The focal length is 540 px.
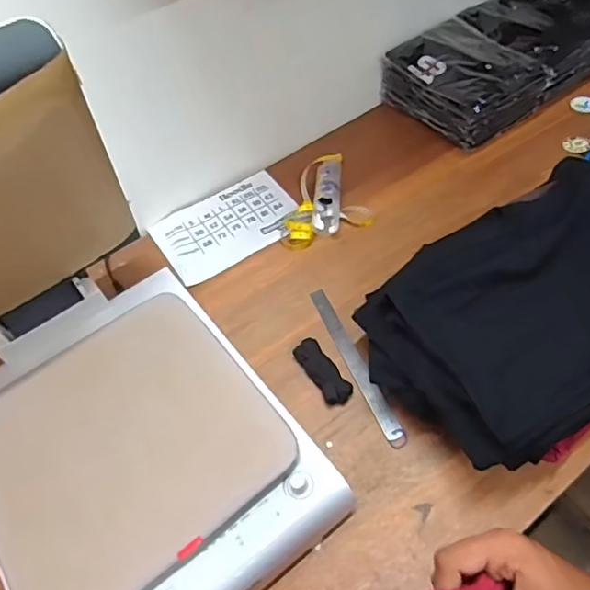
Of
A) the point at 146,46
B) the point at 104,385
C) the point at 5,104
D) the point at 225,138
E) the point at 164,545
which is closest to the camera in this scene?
the point at 5,104

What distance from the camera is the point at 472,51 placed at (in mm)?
1207

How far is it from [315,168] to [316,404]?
21.97 inches

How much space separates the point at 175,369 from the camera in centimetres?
82.1

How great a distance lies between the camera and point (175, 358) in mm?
830

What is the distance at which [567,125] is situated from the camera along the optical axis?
1.209 m

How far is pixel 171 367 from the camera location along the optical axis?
82.4 centimetres

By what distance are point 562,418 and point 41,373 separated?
78.8 centimetres

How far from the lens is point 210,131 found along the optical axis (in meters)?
1.175

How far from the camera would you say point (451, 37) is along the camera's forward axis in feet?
4.111

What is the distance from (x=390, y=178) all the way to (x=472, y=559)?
0.956 meters

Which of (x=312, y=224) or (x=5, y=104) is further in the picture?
(x=312, y=224)

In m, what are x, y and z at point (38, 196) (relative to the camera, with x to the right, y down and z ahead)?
(-0.309, -0.119, 0.677)

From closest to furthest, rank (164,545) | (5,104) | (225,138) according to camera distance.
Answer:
1. (5,104)
2. (164,545)
3. (225,138)

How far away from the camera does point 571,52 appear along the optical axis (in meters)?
1.187

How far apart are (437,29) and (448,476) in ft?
3.403

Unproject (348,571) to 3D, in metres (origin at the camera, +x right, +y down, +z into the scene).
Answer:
(0.075, 0.382, 0.733)

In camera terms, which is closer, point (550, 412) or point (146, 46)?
point (550, 412)

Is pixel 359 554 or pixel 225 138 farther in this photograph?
pixel 225 138

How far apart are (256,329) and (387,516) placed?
0.407 metres

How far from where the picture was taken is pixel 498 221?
879mm

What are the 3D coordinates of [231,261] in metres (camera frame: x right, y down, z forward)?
(-0.129, -0.068, 1.110)

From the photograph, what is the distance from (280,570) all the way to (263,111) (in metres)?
0.901
